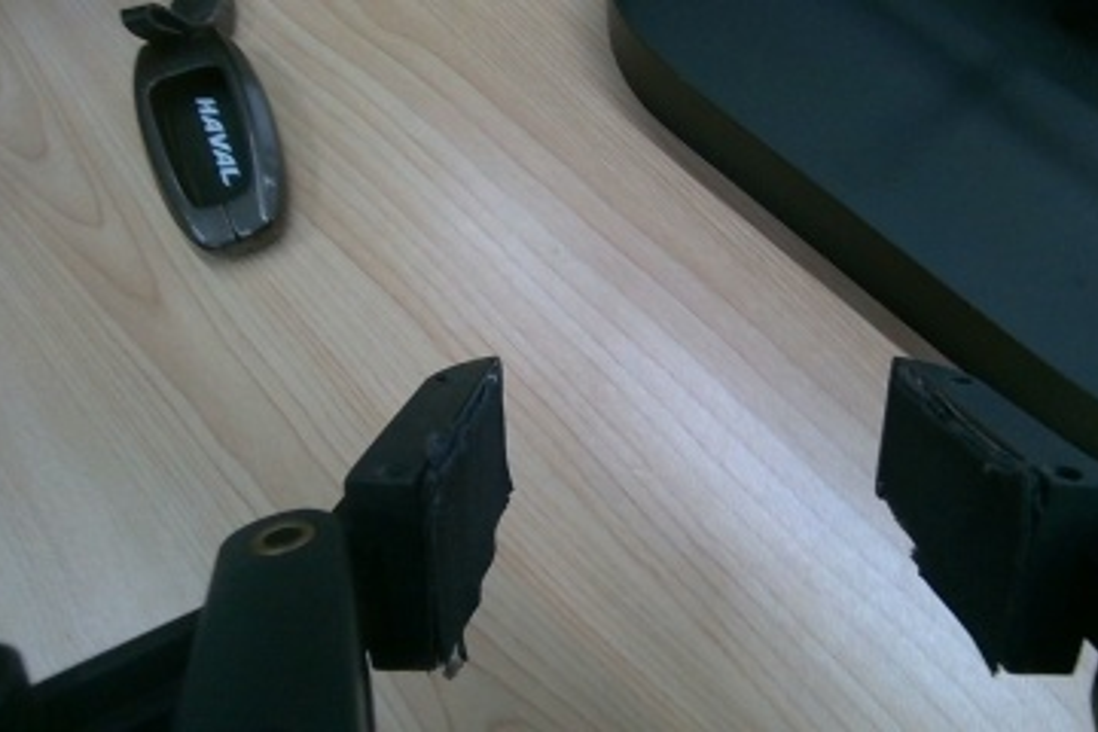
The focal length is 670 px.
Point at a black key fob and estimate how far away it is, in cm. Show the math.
Pixel: (208, 129)
Edge pixels: (144, 141), (268, 107)
Size in pixels = sqrt((268 - 144)^2 + (141 - 107)^2) = 129 px
Physical size: about 4.0 cm
Depth = focal length * physical size / size in pixels = 670 * 4.0 / 129 = 20.8 cm
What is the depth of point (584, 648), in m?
0.179
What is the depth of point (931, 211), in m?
0.221
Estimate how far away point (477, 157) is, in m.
0.231
